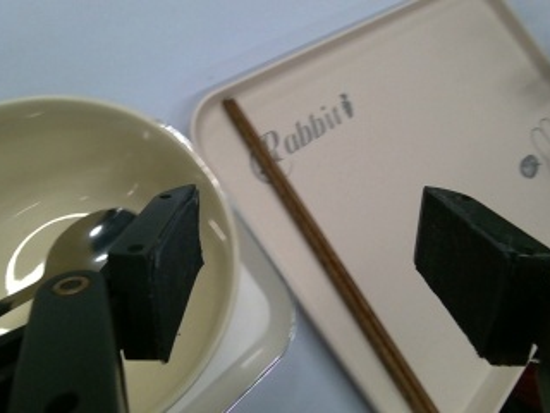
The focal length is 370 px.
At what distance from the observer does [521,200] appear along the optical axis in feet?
1.06

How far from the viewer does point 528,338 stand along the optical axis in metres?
0.08

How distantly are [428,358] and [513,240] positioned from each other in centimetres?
19.4

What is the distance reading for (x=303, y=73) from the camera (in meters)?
0.27

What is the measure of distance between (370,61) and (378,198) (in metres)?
0.12

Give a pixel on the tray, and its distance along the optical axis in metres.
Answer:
(458, 110), 0.326 metres

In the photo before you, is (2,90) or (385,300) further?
(385,300)

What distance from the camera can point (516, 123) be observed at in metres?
0.35

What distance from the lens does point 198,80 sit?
24.0 centimetres

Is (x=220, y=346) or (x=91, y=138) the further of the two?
(x=220, y=346)

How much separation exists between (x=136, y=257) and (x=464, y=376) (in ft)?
0.84

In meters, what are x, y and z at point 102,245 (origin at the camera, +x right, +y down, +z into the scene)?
(-0.075, 0.017, 0.161)

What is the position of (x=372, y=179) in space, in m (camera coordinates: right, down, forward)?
(0.069, -0.019, 0.266)

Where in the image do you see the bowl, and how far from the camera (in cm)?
(36, 198), 16.8 cm

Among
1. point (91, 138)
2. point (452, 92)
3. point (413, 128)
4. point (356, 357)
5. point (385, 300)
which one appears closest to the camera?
point (91, 138)

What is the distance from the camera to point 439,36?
1.134 ft

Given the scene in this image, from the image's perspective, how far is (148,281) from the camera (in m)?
0.07

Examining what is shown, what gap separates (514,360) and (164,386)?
106mm

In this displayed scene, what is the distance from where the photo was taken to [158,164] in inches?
6.32
